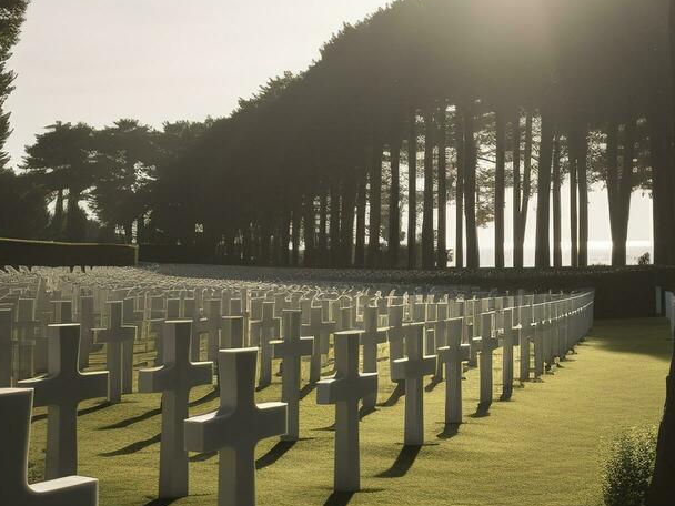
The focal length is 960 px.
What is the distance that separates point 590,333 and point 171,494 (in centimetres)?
1801

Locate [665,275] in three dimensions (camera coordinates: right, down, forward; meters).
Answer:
(10.11, 0.71, 28.52)

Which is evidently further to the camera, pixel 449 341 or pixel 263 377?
pixel 263 377

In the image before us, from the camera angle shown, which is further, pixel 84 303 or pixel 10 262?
pixel 10 262

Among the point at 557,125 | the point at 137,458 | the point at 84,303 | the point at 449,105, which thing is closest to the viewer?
the point at 137,458

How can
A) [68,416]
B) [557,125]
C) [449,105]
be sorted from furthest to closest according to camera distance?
1. [449,105]
2. [557,125]
3. [68,416]

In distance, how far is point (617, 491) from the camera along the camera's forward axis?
528 centimetres

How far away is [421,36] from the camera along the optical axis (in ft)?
161

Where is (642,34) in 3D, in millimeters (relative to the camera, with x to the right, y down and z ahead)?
(11734, -8395, 35270)

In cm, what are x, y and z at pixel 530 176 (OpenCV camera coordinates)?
(983, -387, 4764)

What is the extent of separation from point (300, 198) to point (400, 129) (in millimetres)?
17199

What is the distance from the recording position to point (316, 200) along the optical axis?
7505cm

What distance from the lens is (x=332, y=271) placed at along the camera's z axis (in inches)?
1773

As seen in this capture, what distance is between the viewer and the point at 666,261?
32360mm

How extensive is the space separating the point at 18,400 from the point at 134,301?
38.5ft

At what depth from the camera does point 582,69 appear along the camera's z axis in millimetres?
38016

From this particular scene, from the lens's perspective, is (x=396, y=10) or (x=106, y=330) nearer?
(x=106, y=330)

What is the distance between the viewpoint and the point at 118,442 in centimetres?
771

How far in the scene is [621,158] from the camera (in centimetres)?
4466

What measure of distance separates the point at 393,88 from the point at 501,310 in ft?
132

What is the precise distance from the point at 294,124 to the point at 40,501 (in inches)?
2392

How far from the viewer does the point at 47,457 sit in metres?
5.90

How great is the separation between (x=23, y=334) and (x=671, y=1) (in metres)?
8.49
